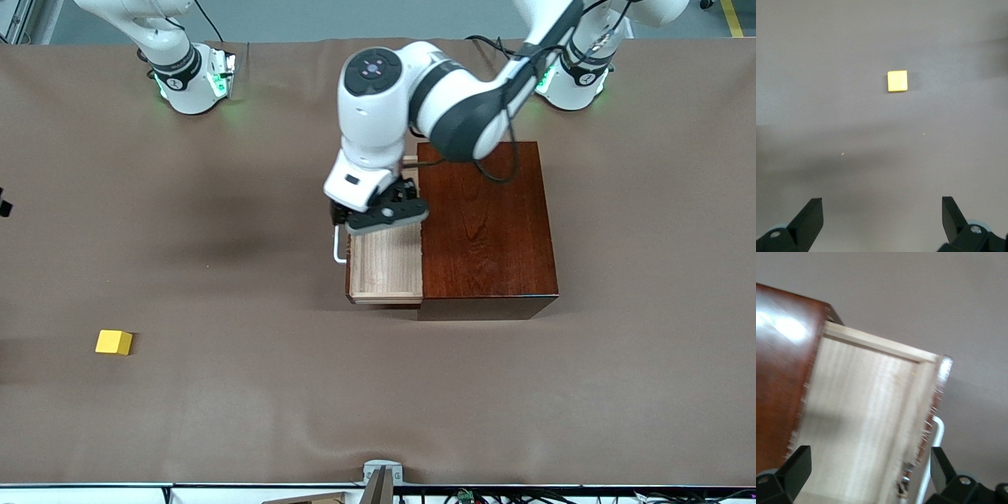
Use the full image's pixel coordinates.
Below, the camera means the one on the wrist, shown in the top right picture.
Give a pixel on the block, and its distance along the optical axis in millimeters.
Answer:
[897, 81], 517 millimeters

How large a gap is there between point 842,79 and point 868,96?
85mm

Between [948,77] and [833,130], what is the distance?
1.169ft

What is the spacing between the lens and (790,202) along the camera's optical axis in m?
0.64

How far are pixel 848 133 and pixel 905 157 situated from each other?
179 millimetres

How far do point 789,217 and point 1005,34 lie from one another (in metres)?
0.82

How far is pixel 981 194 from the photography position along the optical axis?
22.59 inches

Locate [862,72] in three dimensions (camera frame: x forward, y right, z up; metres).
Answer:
(0.567, -0.052, 0.147)

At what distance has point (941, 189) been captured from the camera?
0.58 m

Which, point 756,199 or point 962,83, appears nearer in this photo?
point 962,83

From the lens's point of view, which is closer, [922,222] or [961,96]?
[961,96]

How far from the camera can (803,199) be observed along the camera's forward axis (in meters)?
0.63

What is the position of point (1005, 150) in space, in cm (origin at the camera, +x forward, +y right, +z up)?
(55.2, 35.0, -6.9)

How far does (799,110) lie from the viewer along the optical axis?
597 mm

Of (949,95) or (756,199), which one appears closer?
(949,95)

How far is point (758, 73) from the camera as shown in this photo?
596 mm

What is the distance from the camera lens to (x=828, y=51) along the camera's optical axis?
569mm

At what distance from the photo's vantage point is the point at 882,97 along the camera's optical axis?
570 millimetres
